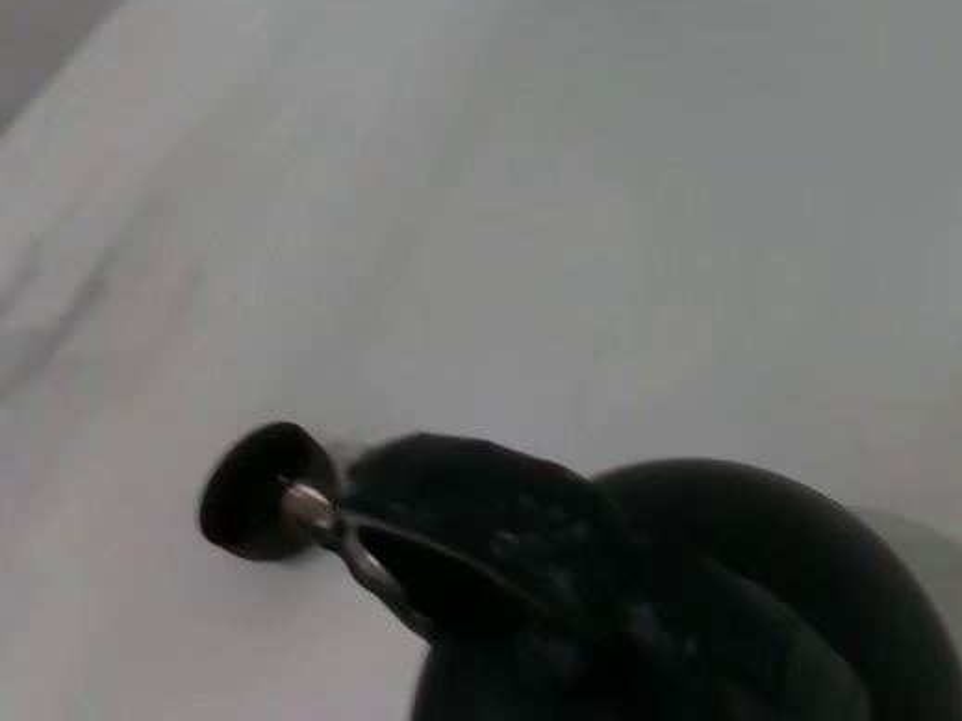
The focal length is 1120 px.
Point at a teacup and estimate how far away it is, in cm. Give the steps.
Position in the image: (260, 492)
Opposite edges: (238, 556), (302, 429)
Apparent span = √((302 − 238)² + (556 − 429)²) = 142 px
Actual span ≈ 5.1 cm
Distance = focal length × actual span / apparent span = 1120 × 5.1 / 142 = 40.2 cm
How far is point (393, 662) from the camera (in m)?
0.39
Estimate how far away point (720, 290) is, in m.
0.42
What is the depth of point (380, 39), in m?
0.66
